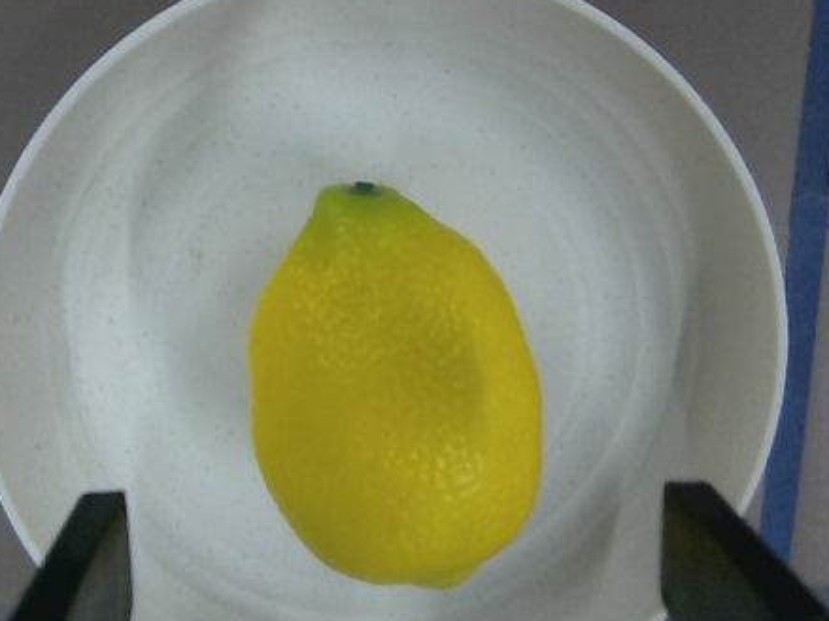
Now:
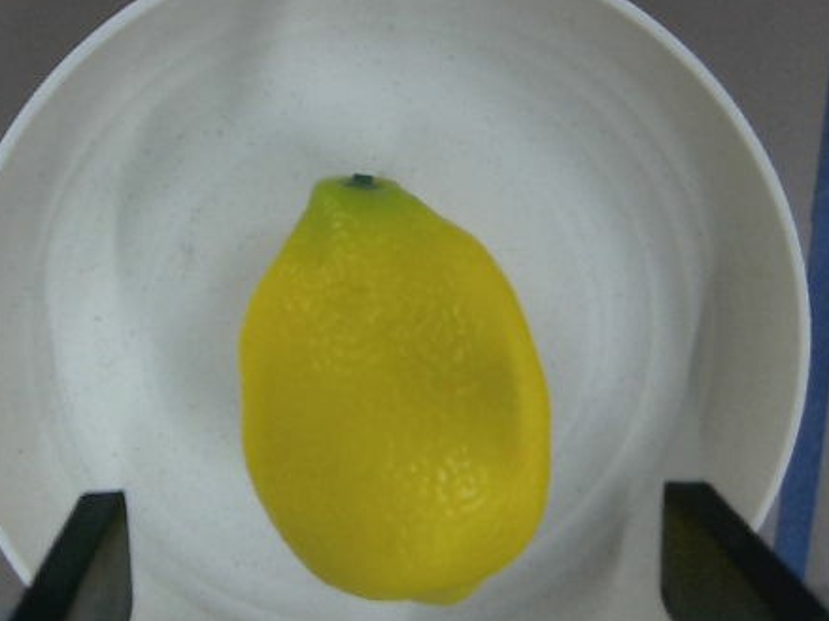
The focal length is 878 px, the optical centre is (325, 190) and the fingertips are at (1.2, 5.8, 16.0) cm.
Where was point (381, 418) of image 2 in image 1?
[383, 409]
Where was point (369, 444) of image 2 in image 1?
[372, 434]
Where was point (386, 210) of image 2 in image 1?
[387, 215]
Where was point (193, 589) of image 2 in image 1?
[203, 581]
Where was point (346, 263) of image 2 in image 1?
[349, 265]
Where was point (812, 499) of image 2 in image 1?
[795, 489]
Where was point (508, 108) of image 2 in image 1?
[501, 119]
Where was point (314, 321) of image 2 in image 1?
[320, 320]
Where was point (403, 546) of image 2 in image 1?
[404, 530]
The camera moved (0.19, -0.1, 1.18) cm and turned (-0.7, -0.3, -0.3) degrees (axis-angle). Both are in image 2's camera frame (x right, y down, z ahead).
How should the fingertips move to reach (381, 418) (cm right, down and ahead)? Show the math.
In image 1: (383, 409)
Lens distortion: small
With the camera's turn undone = (383, 409) rotated by (0.7, 0.3, 0.3) degrees = (386, 398)
Disparity in y = 398 - 418 = -20 px
Pixels from centre = 398 - 190 = 208 px
Depth = (focal length * move down - pixels from centre * move ahead) / disparity = (878 * (-0.1) - 208 * 1.18) / (-20) = (-87.8 - 245.44) / (-20) = -333.24 / (-20) = 16.7 cm
Right of the camera = (x - centre x) * depth / focal length = (381 - 325) * 16.7 / 878 = 1.1 cm
Down from the camera = (y - centre y) * depth / focal length = (418 - 190) * 16.7 / 878 = 4.3 cm
From the fingertips = (right, down, depth) - fingertips = (1.1, 4.3, 16.7) - (1.2, 5.8, 16.0) = (-0.1, -1.5, 0.7) cm
Between the fingers? maybe
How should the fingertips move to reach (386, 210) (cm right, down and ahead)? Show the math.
In image 1: (387, 215)
Lens distortion: small
With the camera's turn undone = (387, 215) rotated by (0.7, 0.3, 0.3) degrees = (392, 205)
Disparity in x = 392 - 386 = 6 px, too small to triangulate
Depth: about 17.6 cm
Right of the camera = (x - centre x) * depth / focal length = (386 - 325) * 17.6 / 878 = 1.2 cm
Down from the camera = (y - centre y) * depth / focal length = (210 - 190) * 17.6 / 878 = 0.4 cm
From the fingertips = (right, down, depth) - fingertips = (1.2, 0.4, 17.6) - (1.2, 5.8, 16.0) = (0.0, -5.4, 1.6) cm
Between the fingers? no
